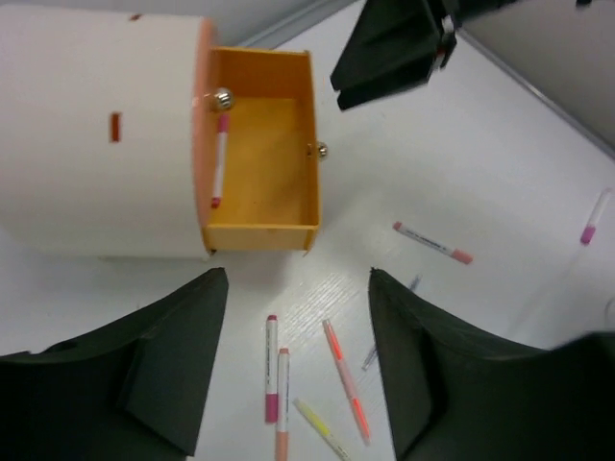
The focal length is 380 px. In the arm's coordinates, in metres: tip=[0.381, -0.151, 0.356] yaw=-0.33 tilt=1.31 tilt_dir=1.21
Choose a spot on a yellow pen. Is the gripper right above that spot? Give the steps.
Yellow pen: at (312, 418)
Spot straight below the gripper: (278, 364)
Error right in the picture ≈ 0.041 m
Error up in the picture ≈ -0.060 m
Picture right, in the arm's axes = (cos(yaw), sin(yaw)) = (cos(-0.33), sin(-0.33)) = (0.946, -0.324)
Picture up, in the arm's axes = (-sin(yaw), cos(yaw)) = (0.324, 0.946)
Move = error right · picture right + error up · picture up = 0.041 · (0.946, -0.324) + (-0.060) · (0.324, 0.946) = (0.019, -0.070) m
New position = tip + move = (0.381, -0.151) + (0.019, -0.070) = (0.400, -0.221) m
Distance to move = √(0.019² + (-0.070)²) = 0.073 m
Lined up (within 0.02 m)? 0.073 ≥ 0.02, so no
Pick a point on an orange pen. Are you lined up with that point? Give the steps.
Orange pen: at (344, 374)
Spot straight below the gripper: (278, 364)
Error right in the picture ≈ 0.081 m
Error up in the picture ≈ -0.011 m
Picture right, in the arm's axes = (cos(yaw), sin(yaw)) = (cos(-0.33), sin(-0.33)) = (0.946, -0.324)
Picture up, in the arm's axes = (-sin(yaw), cos(yaw)) = (0.324, 0.946)
Move = error right · picture right + error up · picture up = 0.081 · (0.946, -0.324) + (-0.011) · (0.324, 0.946) = (0.073, -0.037) m
New position = tip + move = (0.381, -0.151) + (0.073, -0.037) = (0.454, -0.188) m
Distance to move = √(0.073² + (-0.037)²) = 0.082 m
Lined up (within 0.02 m)? 0.082 ≥ 0.02, so no
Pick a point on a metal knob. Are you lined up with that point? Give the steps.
Metal knob: at (223, 96)
Spot straight below the gripper: (278, 364)
Error right in the picture ≈ -0.058 m
Error up in the picture ≈ 0.202 m
Picture right, in the arm's axes = (cos(yaw), sin(yaw)) = (cos(-0.33), sin(-0.33)) = (0.946, -0.324)
Picture up, in the arm's axes = (-sin(yaw), cos(yaw)) = (0.324, 0.946)
Move = error right · picture right + error up · picture up = -0.058 · (0.946, -0.324) + 0.202 · (0.324, 0.946) = (0.011, 0.210) m
New position = tip + move = (0.381, -0.151) + (0.011, 0.210) = (0.392, 0.059) m
Distance to move = √(0.011² + 0.210²) = 0.210 m
Lined up (within 0.02 m)? 0.210 ≥ 0.02, so no
